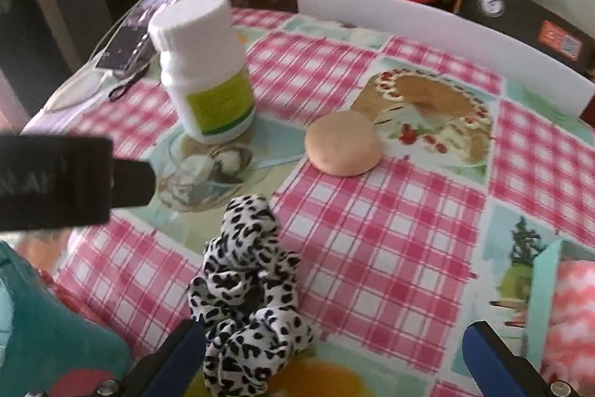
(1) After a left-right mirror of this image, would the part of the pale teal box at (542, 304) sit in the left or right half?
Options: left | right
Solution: left
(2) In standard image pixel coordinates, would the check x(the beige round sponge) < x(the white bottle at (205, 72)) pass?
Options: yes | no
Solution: no
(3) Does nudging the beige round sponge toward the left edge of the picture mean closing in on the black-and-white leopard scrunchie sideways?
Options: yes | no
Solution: yes
